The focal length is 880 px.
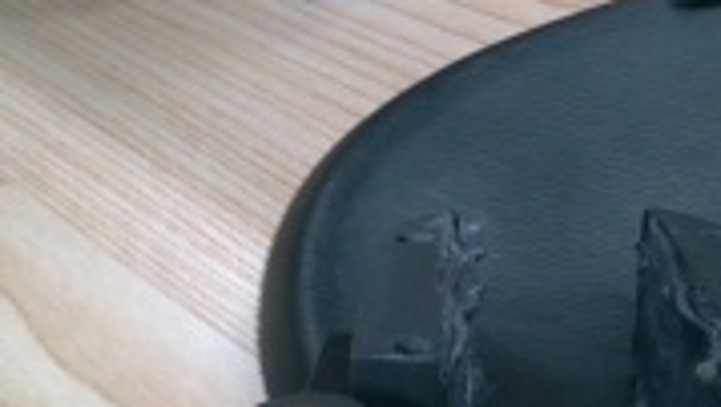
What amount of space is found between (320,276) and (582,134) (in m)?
0.039

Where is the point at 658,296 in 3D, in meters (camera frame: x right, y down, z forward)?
(0.030, 0.009, 0.086)

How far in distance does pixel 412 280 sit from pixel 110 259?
0.301 ft

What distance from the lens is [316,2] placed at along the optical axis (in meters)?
0.184

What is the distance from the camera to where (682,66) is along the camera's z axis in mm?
128

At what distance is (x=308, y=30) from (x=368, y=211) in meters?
0.078

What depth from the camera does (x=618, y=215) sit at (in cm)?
10.4

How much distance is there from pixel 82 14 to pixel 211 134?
0.051m

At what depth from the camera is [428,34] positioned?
172 millimetres

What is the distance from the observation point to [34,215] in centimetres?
17.4

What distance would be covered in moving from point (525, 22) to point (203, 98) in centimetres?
6.5

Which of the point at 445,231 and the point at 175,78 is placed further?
the point at 175,78

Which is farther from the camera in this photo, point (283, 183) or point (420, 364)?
point (283, 183)

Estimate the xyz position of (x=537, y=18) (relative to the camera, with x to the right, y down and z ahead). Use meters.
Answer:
(0.034, -0.035, 0.166)

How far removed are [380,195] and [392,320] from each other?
0.037 meters

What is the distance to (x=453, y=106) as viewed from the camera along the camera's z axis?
0.418ft

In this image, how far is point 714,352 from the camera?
0.071m

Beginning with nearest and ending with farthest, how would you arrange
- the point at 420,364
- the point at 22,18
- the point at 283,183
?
the point at 420,364 → the point at 283,183 → the point at 22,18

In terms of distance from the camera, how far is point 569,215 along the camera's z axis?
10.6 cm

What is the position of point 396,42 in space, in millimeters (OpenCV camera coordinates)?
(8, -31, 173)

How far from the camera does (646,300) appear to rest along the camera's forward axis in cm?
8.9

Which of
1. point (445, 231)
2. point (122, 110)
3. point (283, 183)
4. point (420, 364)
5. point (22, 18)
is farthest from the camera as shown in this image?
point (22, 18)

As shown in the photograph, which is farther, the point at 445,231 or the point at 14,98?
the point at 14,98
